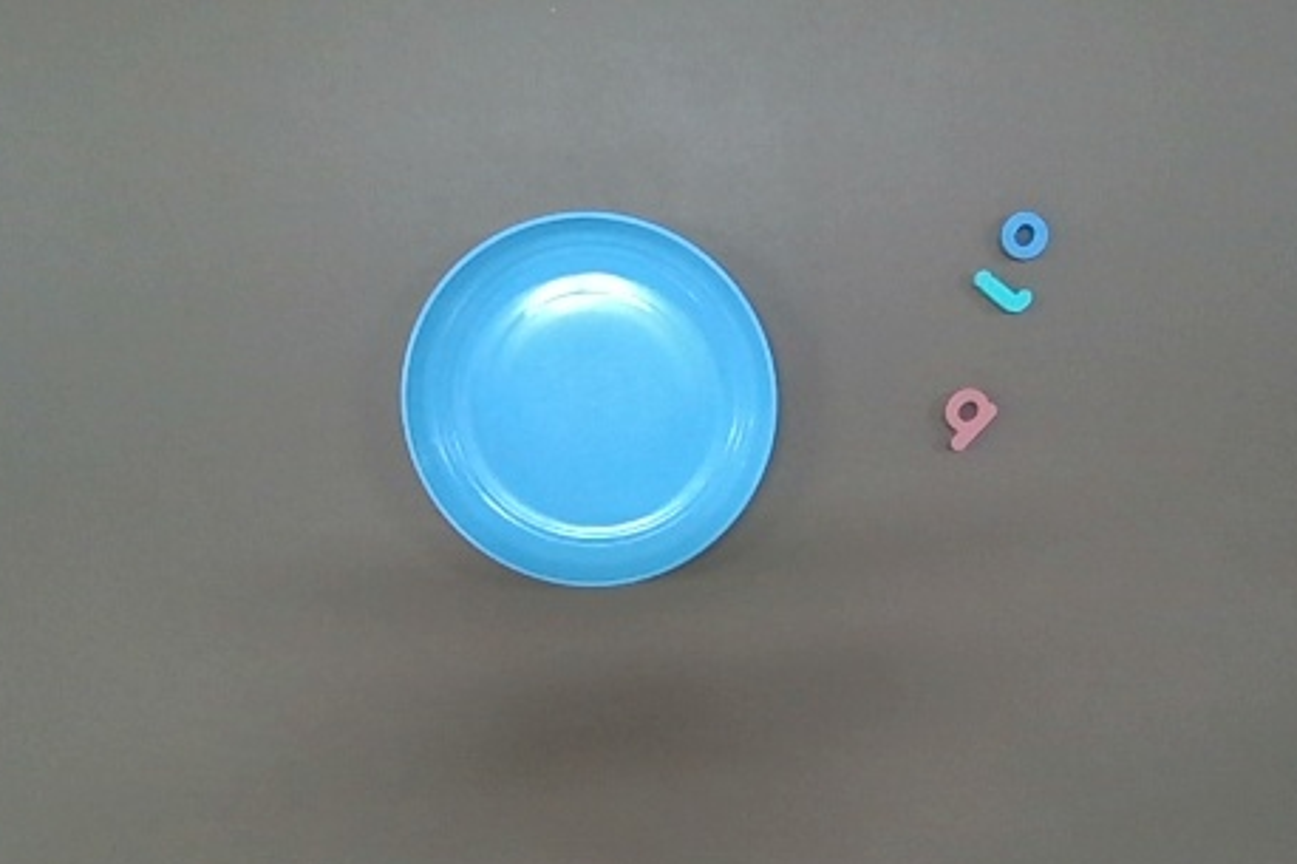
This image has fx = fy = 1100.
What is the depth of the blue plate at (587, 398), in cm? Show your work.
Actual size ≈ 19.8 cm
Edge pixels: (456, 265), (722, 531)
Size in the image = √((722 - 456)² + (531 - 265)²) = 376 px
Depth = focal length × actual size / size in the image = 1100 × 19.8 / 376 = 57.9 cm
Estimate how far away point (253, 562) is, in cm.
61.6
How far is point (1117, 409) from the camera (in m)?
0.609
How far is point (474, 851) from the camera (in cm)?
64.9
